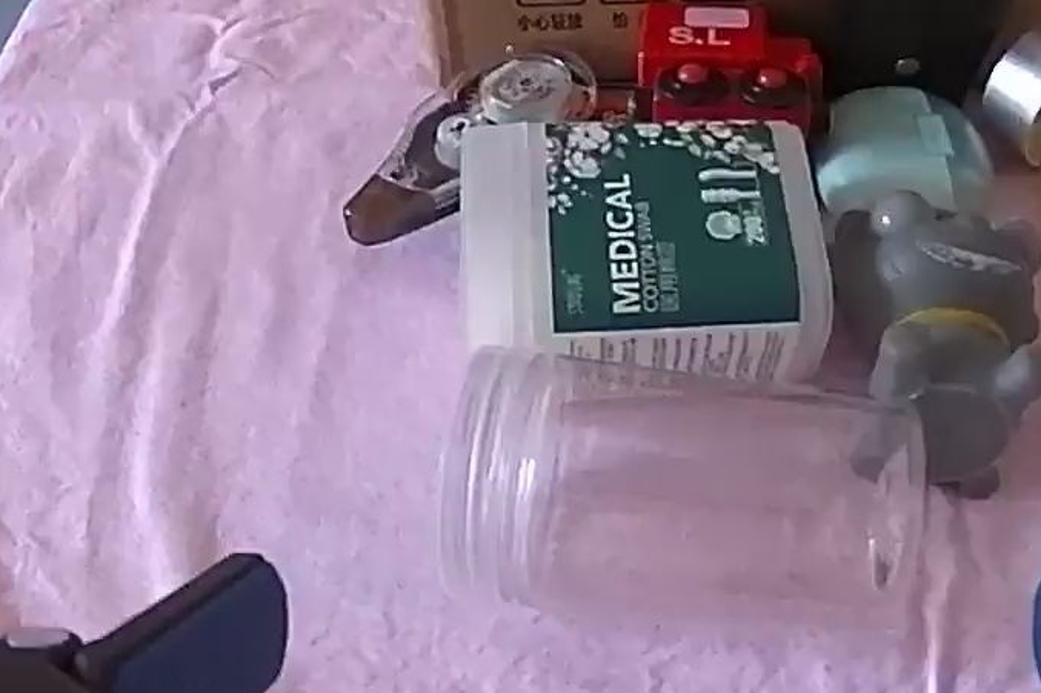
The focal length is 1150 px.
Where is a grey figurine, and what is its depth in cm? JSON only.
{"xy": [935, 292], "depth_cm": 25.7}
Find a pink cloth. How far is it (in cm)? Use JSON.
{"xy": [123, 354], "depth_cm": 28.3}
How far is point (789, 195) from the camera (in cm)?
26.5
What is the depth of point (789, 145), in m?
0.275
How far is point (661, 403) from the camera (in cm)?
27.4
